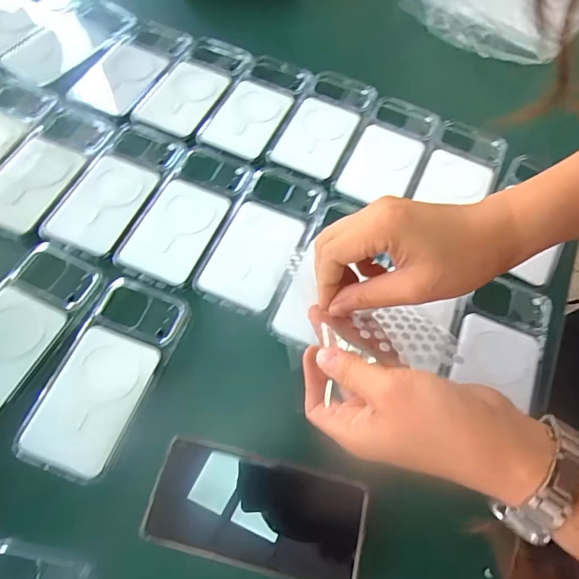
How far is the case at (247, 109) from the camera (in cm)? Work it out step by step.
Endpoints: (285, 63), (226, 152)
Actual size ≈ 12.6 cm
Size in pixels = √((285 - 226)² + (152 - 63)²) = 107 px
Focal length ≈ 430 px
Distance from the camera = focal length · actual size / size in pixels = 430 · 12.6 / 107 = 50.6 cm
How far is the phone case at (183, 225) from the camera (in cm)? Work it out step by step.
Endpoints: (223, 155), (146, 276)
Actual size ≈ 14.6 cm
Size in pixels = √((223 - 146)² + (276 - 155)²) = 143 px
Distance from the camera = focal length · actual size / size in pixels = 430 · 14.6 / 143 = 43.9 cm
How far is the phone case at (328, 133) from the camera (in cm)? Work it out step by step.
Endpoints: (350, 78), (295, 172)
Actual size ≈ 12.7 cm
Size in pixels = √((350 - 295)² + (172 - 78)²) = 109 px
Distance from the camera = focal length · actual size / size in pixels = 430 · 12.7 / 109 = 50.1 cm
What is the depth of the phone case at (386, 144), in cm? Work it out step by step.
Endpoints: (414, 105), (362, 203)
Actual size ≈ 12.7 cm
Size in pixels = √((414 - 362)² + (203 - 105)²) = 111 px
Distance from the camera = focal length · actual size / size in pixels = 430 · 12.7 / 111 = 49.2 cm
